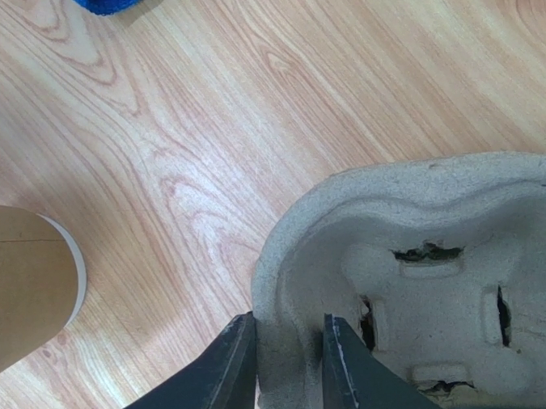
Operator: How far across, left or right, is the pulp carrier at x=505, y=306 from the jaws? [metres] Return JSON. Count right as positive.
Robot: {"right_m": 0.072}
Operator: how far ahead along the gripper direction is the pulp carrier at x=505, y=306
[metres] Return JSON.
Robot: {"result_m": 0.017}
